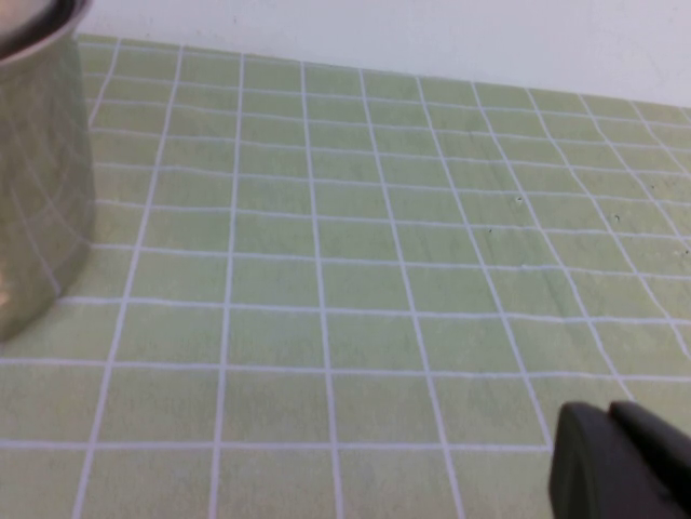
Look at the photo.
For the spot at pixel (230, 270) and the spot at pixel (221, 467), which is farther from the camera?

the spot at pixel (230, 270)

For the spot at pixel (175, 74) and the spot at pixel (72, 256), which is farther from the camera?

the spot at pixel (175, 74)

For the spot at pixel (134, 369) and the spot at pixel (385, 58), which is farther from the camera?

the spot at pixel (385, 58)

